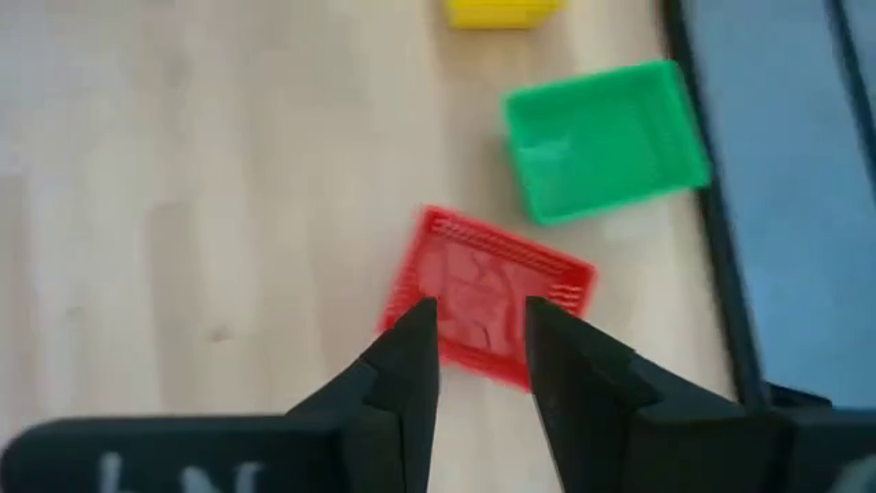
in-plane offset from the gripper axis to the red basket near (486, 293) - Right 34 mm; down 125 mm.
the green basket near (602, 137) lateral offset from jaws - Right 148 mm.
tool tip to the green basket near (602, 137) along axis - 336 mm.
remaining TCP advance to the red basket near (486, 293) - 264 mm.
